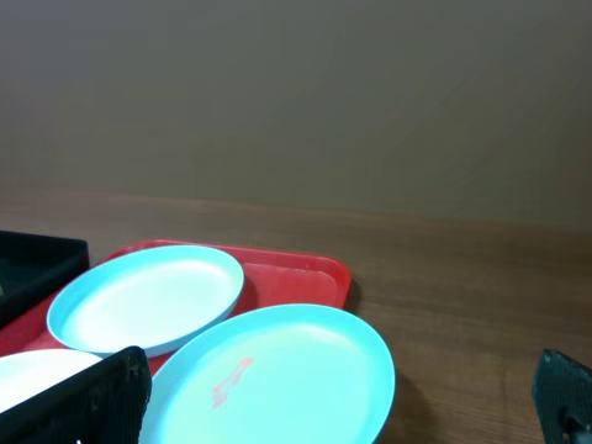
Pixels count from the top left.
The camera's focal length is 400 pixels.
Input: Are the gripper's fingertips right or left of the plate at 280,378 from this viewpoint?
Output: right
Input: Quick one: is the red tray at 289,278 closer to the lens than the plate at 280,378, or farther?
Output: farther
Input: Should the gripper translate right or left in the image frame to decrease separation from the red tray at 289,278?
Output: left
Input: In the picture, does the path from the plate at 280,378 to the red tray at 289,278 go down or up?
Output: up
